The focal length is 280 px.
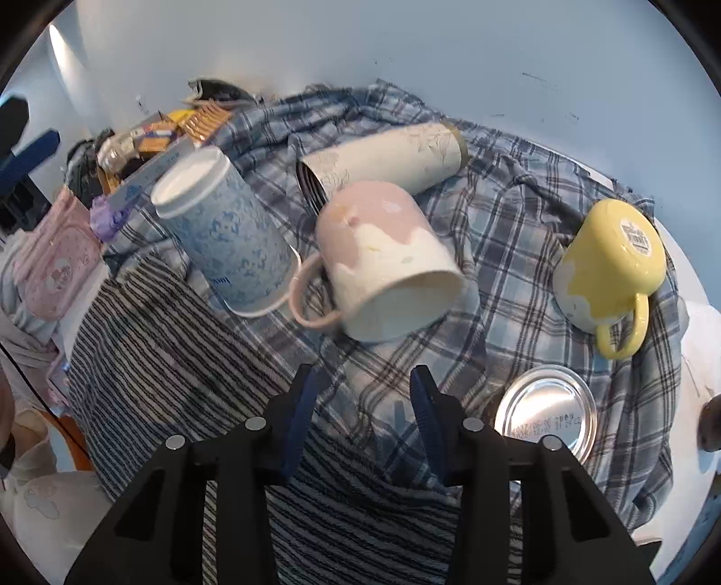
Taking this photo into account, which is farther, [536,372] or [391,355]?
[391,355]

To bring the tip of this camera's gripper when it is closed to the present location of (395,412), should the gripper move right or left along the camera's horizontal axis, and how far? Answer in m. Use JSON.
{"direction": "right", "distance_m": 0.023}

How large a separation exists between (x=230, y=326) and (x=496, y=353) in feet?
0.75

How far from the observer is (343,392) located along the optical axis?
7.45 inches

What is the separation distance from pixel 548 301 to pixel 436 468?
0.20m

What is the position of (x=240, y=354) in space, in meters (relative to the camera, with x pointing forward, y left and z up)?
(0.207, 0.097, -0.044)

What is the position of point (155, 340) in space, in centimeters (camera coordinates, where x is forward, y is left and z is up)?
(20.1, 18.7, -3.7)

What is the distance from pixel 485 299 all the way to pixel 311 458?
18.0 cm

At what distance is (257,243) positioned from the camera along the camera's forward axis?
193 mm

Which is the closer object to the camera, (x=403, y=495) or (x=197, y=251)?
(x=403, y=495)

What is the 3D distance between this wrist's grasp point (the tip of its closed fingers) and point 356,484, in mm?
78

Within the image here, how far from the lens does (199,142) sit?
388 mm

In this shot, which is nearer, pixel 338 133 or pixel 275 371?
pixel 275 371

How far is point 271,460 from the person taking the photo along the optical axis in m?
0.07

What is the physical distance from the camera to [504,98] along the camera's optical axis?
0.29m

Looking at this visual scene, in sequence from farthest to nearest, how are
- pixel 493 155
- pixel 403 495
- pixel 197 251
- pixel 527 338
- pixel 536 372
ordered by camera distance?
pixel 493 155, pixel 527 338, pixel 197 251, pixel 403 495, pixel 536 372

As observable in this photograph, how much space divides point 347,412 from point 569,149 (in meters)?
0.47

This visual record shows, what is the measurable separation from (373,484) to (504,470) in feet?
0.38

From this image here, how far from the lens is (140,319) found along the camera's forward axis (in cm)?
21.3

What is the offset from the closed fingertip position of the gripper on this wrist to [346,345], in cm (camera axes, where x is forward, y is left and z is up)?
(8.0, 1.1, 0.2)

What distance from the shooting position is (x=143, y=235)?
30.8cm

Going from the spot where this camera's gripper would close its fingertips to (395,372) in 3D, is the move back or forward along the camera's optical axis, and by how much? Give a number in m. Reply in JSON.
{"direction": "forward", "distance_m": 0.066}

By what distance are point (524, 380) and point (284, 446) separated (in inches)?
4.47

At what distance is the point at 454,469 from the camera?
0.06 m

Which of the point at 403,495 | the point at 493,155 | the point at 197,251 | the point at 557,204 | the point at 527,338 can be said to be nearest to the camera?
the point at 403,495

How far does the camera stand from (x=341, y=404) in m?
0.19

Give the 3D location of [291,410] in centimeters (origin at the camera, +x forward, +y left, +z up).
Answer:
(8.4, 2.2, -3.6)
